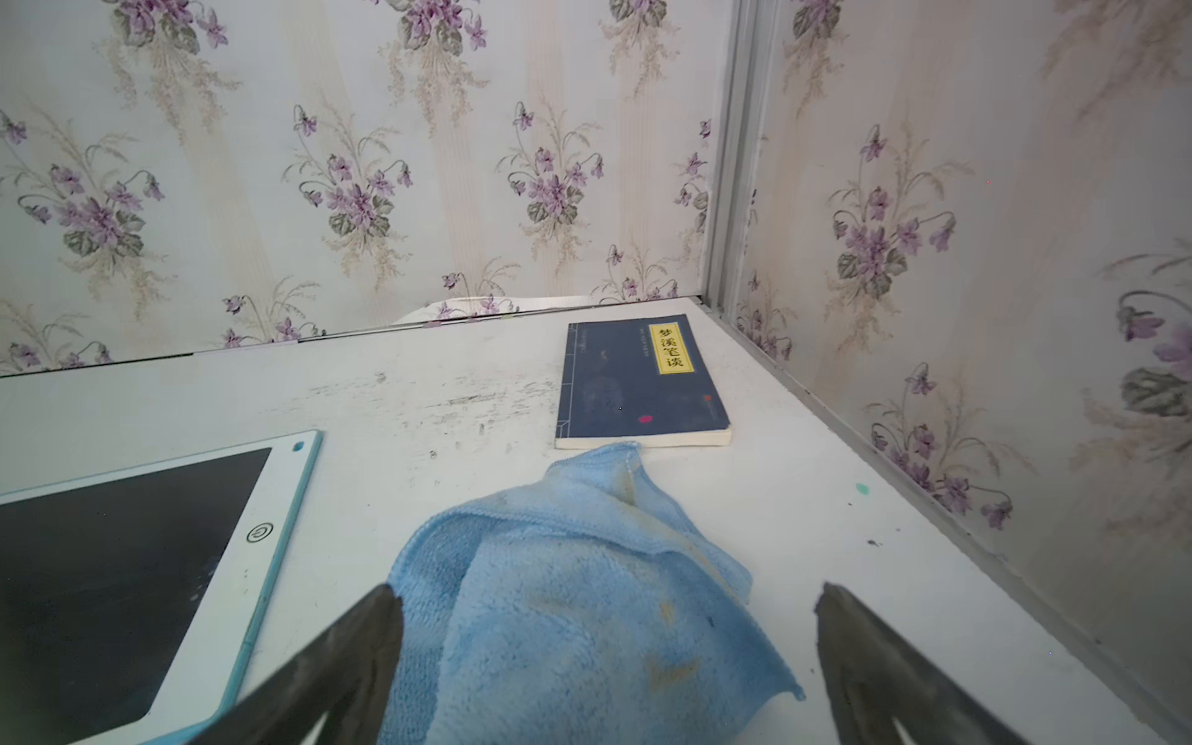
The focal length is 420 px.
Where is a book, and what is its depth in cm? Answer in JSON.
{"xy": [639, 392], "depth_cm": 34.5}
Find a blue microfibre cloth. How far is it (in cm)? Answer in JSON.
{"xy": [581, 629], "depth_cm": 15.0}
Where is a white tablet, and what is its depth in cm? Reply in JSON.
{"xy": [138, 554], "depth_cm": 23.3}
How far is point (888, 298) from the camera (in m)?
0.346
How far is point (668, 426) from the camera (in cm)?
30.8
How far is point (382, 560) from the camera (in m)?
0.230
